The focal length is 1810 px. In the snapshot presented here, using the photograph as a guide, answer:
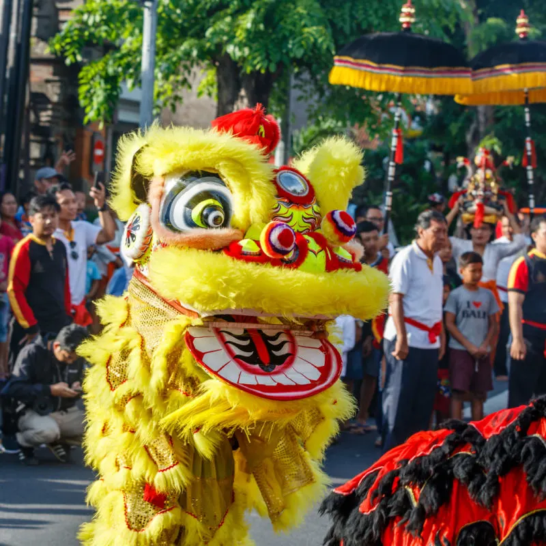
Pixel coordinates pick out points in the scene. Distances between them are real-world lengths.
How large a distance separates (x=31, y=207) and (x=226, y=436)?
21.5ft

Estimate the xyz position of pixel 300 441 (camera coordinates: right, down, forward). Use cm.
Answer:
(11, 66, 707)

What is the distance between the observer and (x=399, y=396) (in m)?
11.6

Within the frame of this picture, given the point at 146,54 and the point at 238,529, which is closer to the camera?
the point at 238,529

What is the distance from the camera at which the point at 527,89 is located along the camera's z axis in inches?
776

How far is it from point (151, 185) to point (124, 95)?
34.9 meters

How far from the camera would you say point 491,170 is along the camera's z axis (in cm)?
2241

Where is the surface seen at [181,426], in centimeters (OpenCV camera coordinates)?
(-32, 53, 624)

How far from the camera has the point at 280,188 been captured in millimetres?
6582

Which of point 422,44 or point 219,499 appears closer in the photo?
point 219,499

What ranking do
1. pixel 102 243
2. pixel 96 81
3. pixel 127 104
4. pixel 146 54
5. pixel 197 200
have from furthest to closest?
pixel 127 104, pixel 96 81, pixel 146 54, pixel 102 243, pixel 197 200

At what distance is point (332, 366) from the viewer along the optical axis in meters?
6.49

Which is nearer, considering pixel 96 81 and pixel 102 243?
pixel 102 243

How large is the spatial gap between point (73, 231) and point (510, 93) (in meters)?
8.53

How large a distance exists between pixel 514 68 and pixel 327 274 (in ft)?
41.6

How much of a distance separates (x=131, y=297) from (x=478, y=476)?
8.12 ft

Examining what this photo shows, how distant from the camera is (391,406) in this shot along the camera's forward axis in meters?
11.6

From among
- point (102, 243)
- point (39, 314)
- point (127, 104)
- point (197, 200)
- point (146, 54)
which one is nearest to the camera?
point (197, 200)

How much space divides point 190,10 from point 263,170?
16.7 metres

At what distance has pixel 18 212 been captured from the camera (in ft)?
61.6

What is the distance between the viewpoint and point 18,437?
37.0 feet

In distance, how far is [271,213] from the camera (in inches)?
252

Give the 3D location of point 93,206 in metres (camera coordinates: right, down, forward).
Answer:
(-3.20, -1.18, 32.19)
